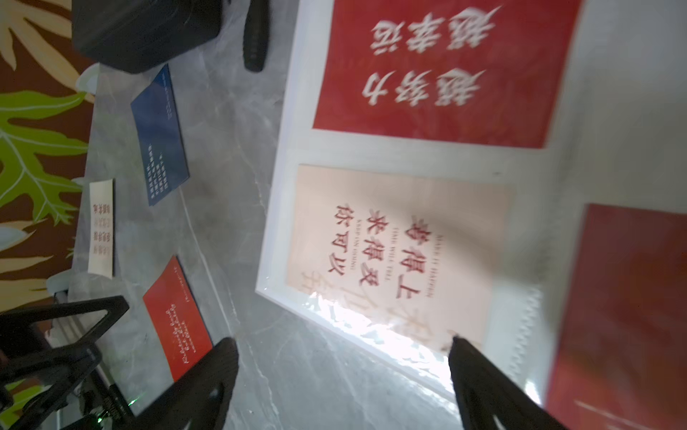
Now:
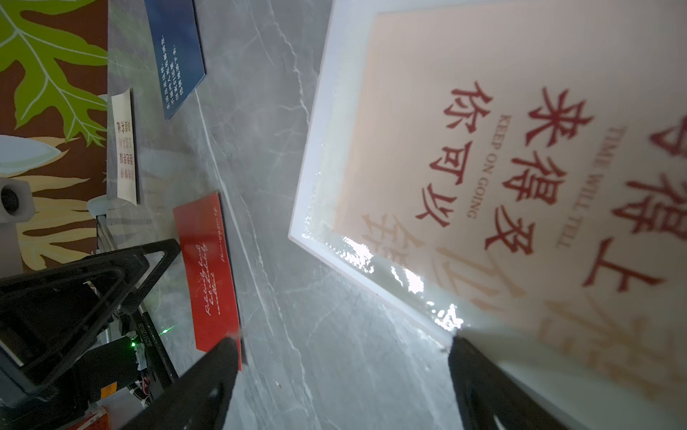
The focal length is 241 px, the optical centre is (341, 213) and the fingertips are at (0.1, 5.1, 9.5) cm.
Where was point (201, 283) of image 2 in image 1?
[177, 338]
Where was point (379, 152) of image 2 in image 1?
[307, 235]
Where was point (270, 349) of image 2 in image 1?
[243, 383]
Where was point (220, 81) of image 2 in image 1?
[201, 183]
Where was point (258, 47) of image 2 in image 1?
[230, 165]
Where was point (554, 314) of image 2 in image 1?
[390, 314]
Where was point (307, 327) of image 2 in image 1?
[271, 356]
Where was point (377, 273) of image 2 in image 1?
[312, 307]
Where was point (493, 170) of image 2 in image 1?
[358, 245]
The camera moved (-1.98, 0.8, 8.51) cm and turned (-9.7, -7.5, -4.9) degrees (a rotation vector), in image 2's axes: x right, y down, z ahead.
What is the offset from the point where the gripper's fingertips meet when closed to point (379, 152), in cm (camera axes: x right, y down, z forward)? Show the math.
In image 1: (307, 235)
Lens distortion: small
Without the rotation = (307, 235) rotated by (9.7, 7.5, 4.9) degrees = (339, 192)
Disparity in x = 339 - 379 = -40 px
Pixels from centre = 339 - 341 = -2 px
Depth = (focal length * move right - pixels from centre * move ahead) / disparity = (241 * (-1.98) - (-2) * 8.51) / (-40) = (-477.18 - (-17.02)) / (-40) = -460.16 / (-40) = 11.5 cm
Right of the camera ~ 1.8 cm
Down from the camera ~ -2.7 cm
Offset = (right, down, depth) - fingertips = (1.8, -2.7, 11.5) - (0.1, 5.1, 9.5) = (1.7, -7.8, 2.0) cm
Between the fingers? no
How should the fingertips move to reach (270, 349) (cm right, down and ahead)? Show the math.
In image 1: (243, 383)
Lens distortion: small, but non-square pixels can throw off triangulation
Estimated depth ~ 18.4 cm
Right of the camera ~ -5.5 cm
Down from the camera ~ 9.6 cm
Offset = (right, down, depth) - fingertips = (-5.5, 9.6, 18.4) - (0.1, 5.1, 9.5) = (-5.6, 4.5, 8.9) cm
Between the fingers? no
